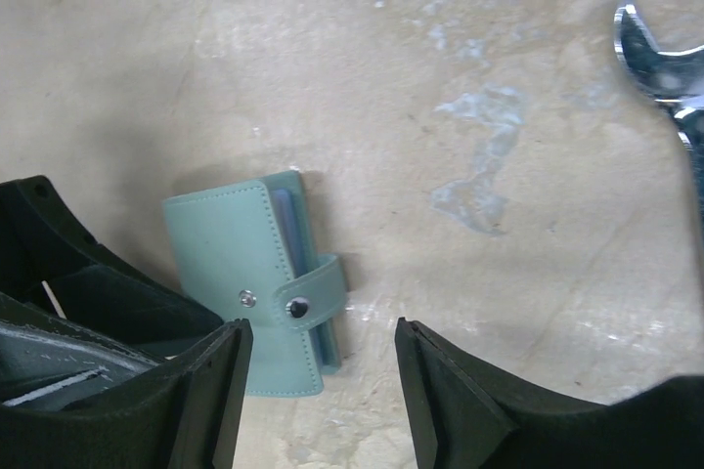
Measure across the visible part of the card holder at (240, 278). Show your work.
Actual size ≈ 10.2 cm
Opposite edges: (238, 183), (291, 395)
Size in pixels = √((291 - 238)² + (395 - 183)²) = 219 px
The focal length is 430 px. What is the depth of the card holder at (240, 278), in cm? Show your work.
Depth = focal length × actual size / size in pixels = 430 × 10.2 / 219 = 20.0 cm
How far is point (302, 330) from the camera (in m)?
0.18
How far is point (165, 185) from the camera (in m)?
0.23
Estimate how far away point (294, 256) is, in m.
0.19
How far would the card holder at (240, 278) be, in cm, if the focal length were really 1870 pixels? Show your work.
Depth = focal length × actual size / size in pixels = 1870 × 10.2 / 219 = 87.1 cm
